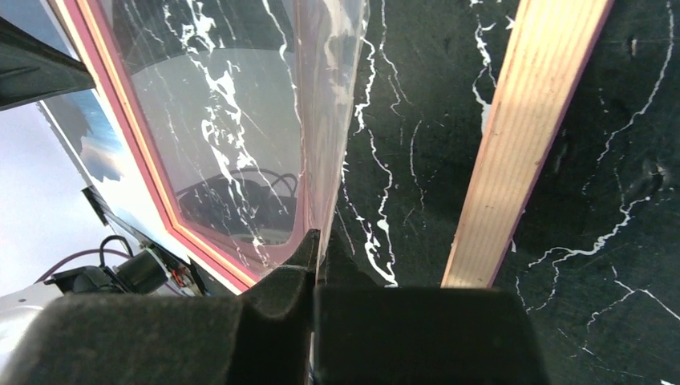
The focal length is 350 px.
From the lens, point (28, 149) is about 61.7 centimetres away.
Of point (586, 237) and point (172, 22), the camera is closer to point (586, 237).
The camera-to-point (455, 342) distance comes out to 3.1 centimetres.
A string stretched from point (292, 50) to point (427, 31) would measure 6.7 centimetres.
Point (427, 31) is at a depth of 11.6 centimetres.
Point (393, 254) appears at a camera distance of 18.8 centimetres.
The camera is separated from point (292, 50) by 15.8 centimetres.
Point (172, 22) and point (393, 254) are 18.8 centimetres apart.
